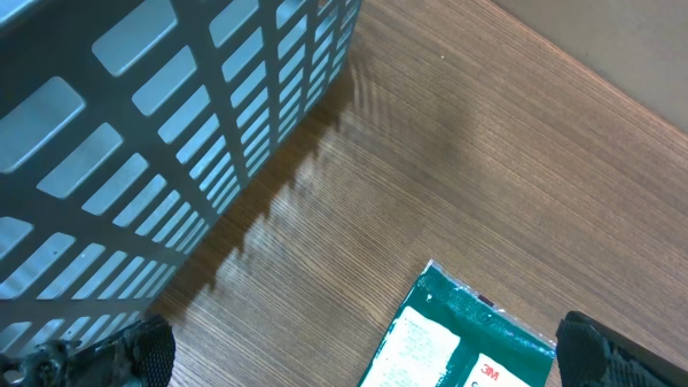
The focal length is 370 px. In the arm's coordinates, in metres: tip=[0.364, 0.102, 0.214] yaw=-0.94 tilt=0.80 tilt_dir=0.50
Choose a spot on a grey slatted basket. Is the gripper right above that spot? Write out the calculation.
Grey slatted basket: pixel (162, 86)
Spot straight below the gripper: (331, 332)
Gap right in the image ≈ -0.069 m
Gap up in the image ≈ 0.080 m
Image right, in the arm's axes = (cos(yaw), sin(yaw)) = (cos(-0.94), sin(-0.94)) = (0.590, -0.808)
Image up, in the arm's axes = (-sin(yaw), cos(yaw)) = (0.808, 0.590)
Move = gap right * image right + gap up * image up = -0.069 * (0.590, -0.808) + 0.080 * (0.808, 0.590) = (0.024, 0.103) m
Target = tip + move = (0.364, 0.102) + (0.024, 0.103) = (0.388, 0.205) m
Distance to move = sqrt(0.024^2 + 0.103^2) = 0.106 m
Lined up (within 0.02 m)? 0.106 >= 0.02, so no
